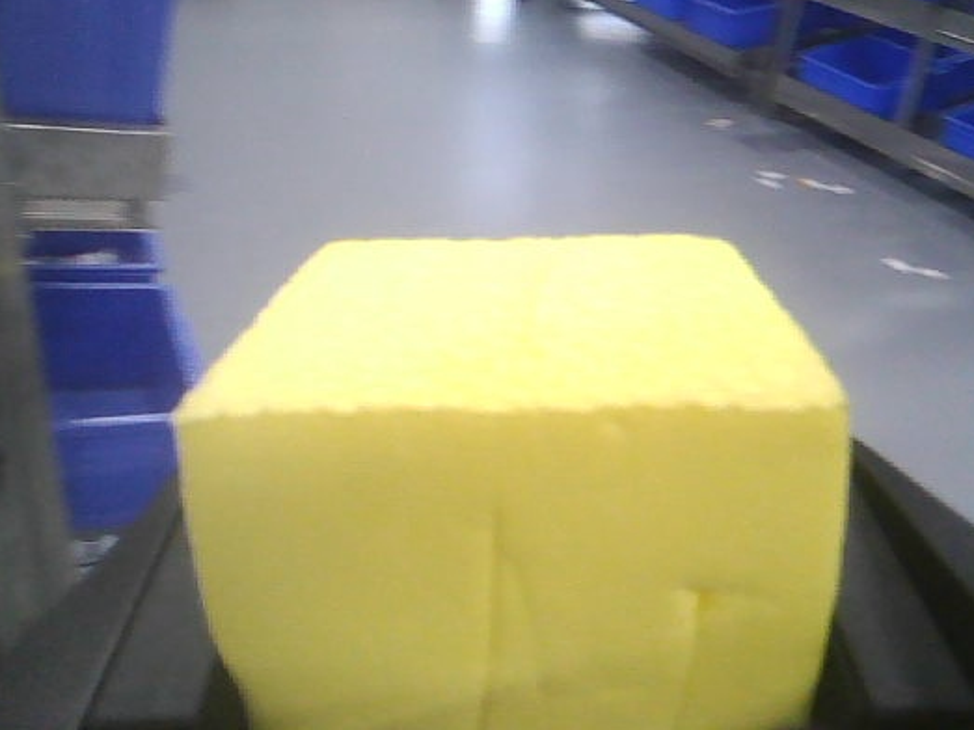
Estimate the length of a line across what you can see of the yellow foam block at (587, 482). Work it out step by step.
Physical span ≈ 5.5 cm
Endpoints: (181, 482), (848, 482)
Span in pixels = 848 - 181 = 667 px
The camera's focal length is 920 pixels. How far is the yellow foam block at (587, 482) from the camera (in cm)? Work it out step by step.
Distance = focal length · physical span / span in pixels = 920 · 5.5 / 667 = 7.6 cm
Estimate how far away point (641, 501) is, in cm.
7.5
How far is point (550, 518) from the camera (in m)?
0.075
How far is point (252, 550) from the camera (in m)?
0.076
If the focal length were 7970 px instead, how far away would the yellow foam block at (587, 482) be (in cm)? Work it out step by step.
Distance = focal length · physical span / span in pixels = 7970 · 5.5 / 667 = 65.7 cm
